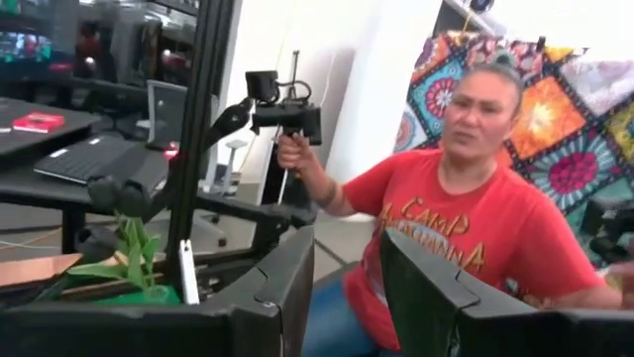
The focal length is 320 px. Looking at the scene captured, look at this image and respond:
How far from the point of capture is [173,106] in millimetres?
2145

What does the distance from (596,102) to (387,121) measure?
5.984 feet

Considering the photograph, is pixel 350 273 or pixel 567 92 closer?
pixel 350 273

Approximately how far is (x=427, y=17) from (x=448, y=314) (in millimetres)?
3406

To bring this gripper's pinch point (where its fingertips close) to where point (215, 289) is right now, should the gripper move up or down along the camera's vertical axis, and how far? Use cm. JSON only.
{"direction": "down", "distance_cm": 24.4}

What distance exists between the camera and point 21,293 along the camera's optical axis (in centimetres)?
56.1

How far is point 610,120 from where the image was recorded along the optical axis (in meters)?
1.355

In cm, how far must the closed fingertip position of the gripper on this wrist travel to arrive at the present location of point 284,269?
4.3

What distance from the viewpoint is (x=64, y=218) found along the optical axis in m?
1.394

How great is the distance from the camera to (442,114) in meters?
1.811

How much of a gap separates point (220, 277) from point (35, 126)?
780 mm

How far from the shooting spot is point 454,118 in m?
0.770

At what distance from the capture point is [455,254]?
0.800 metres

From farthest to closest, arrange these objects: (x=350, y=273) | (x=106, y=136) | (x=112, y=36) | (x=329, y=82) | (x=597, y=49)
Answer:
(x=329, y=82) → (x=112, y=36) → (x=597, y=49) → (x=106, y=136) → (x=350, y=273)

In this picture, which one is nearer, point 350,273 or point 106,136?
point 350,273

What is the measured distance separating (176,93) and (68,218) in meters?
1.057

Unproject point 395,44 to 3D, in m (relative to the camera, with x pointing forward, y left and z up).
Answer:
(3.033, -0.716, 1.301)

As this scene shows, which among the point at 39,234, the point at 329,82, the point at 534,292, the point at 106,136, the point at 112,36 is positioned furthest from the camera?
the point at 329,82

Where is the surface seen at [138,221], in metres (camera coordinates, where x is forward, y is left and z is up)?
(0.389, 0.222, -0.049)

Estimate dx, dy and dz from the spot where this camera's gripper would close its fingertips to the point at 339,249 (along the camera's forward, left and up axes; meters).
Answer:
(2.714, -0.157, -0.577)

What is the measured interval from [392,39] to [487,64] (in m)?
2.539

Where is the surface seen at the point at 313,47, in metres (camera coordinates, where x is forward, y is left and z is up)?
(3.229, 0.067, 1.353)

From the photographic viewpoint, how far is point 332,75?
11.161ft

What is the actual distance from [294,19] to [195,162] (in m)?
2.873

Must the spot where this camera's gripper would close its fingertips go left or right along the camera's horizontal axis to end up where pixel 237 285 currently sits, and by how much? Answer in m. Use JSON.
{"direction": "left", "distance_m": 0.026}

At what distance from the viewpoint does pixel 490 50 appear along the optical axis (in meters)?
1.659
